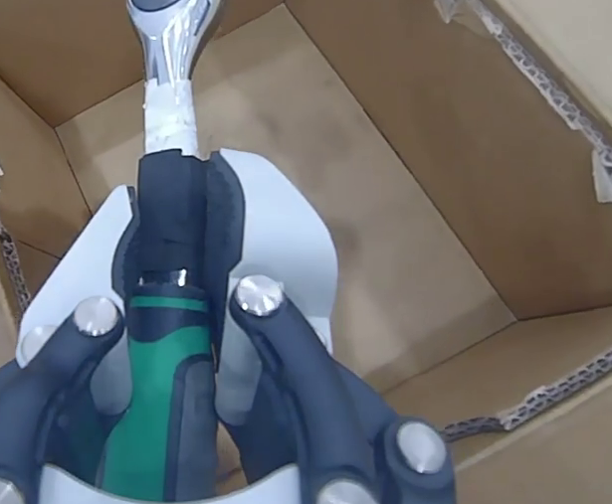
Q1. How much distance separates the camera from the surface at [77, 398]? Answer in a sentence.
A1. Along the camera's viewing axis, the surface at [77, 398] is 7.6 cm out.

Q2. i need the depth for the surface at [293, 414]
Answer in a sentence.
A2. The scene depth at the surface at [293, 414] is 7.8 cm.

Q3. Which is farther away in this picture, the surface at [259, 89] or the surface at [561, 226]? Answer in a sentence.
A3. Of the surface at [259, 89] and the surface at [561, 226], the one farther from the camera is the surface at [259, 89].

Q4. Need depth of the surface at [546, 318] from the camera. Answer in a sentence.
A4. Relative to the camera, the surface at [546, 318] sits at a depth of 29.8 cm.

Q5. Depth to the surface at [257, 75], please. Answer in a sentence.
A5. Along the camera's viewing axis, the surface at [257, 75] is 36.2 cm out.

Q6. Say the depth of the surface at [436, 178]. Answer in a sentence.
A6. The surface at [436, 178] is at a depth of 32.1 cm.

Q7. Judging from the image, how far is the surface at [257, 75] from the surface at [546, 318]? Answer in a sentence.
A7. A string stretched from the surface at [257, 75] to the surface at [546, 318] would measure 24.3 cm.

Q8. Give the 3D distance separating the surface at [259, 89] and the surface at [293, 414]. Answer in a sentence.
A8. From the surface at [259, 89] to the surface at [293, 414] it is 31.8 cm.

